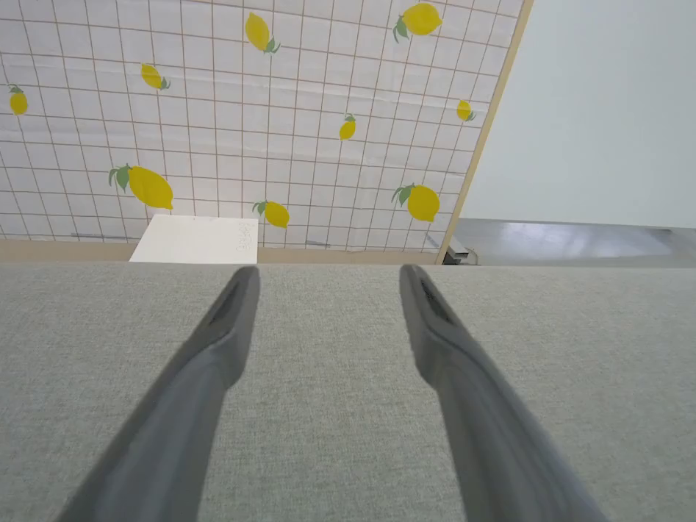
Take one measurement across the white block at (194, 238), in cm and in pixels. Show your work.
Actual span ≈ 22.9 cm
Edges: (141, 237), (258, 241)
Apparent span = √((258 - 141)² + (241 - 237)²) = 117 px
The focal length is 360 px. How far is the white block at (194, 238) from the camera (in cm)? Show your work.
Depth = focal length · actual span / apparent span = 360 · 22.9 / 117 = 70.5 cm
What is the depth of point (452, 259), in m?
0.968
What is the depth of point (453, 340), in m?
0.093
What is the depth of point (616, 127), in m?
0.994
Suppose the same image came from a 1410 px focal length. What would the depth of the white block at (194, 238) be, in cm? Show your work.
Depth = focal length · actual span / apparent span = 1410 · 22.9 / 117 = 276.0 cm
